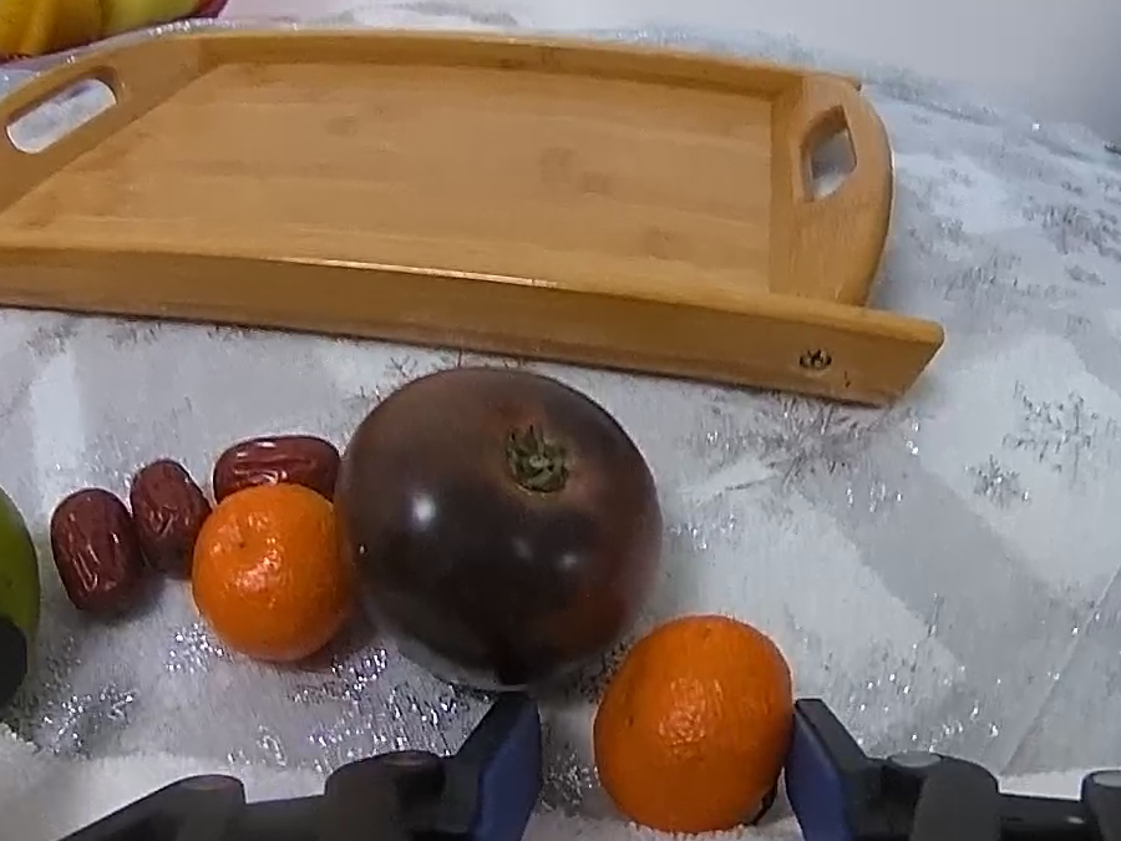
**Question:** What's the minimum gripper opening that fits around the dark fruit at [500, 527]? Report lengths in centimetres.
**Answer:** 6.3 cm.

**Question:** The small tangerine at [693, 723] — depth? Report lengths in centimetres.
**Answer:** 14.7 cm.

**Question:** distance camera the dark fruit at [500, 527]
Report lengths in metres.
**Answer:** 0.158 m.

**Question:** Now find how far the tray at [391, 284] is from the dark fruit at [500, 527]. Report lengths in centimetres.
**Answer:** 11.0 cm.

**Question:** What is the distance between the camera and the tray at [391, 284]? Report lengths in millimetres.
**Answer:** 237 mm.

